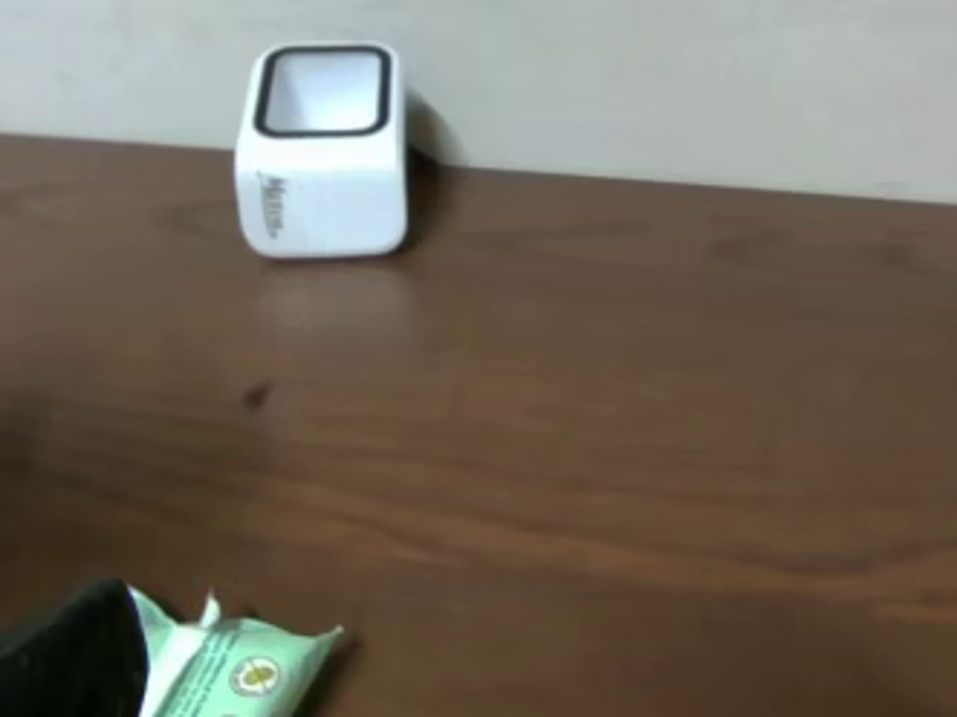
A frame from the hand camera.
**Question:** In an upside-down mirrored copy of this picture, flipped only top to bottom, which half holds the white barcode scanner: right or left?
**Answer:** Left

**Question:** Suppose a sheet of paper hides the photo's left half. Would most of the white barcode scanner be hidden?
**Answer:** Yes

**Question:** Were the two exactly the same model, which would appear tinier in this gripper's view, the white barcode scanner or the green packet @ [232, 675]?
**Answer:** The white barcode scanner

